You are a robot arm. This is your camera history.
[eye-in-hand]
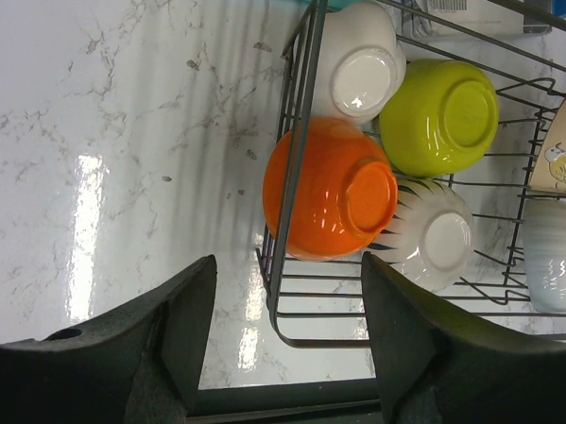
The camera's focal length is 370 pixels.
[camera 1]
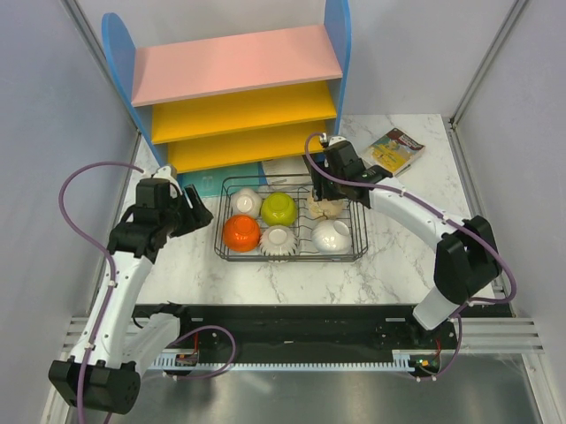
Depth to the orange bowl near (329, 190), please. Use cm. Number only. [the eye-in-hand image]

24.9

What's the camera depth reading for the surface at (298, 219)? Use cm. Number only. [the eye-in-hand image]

25.9

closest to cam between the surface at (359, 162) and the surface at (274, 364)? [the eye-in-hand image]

surface at (359, 162)

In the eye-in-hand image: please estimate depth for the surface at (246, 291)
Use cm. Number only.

33.8

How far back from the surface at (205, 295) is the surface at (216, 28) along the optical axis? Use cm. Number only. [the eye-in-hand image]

17.0

